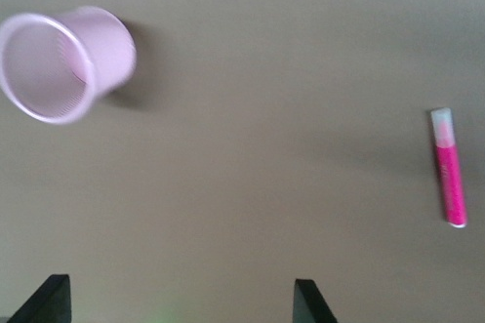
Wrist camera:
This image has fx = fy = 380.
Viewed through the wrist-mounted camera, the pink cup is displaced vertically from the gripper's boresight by 13.8 cm up.
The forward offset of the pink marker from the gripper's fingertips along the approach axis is 20.5 cm.
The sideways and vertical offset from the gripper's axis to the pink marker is 24.9 cm right and 3.4 cm up.
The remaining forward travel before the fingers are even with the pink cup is 24.5 cm.
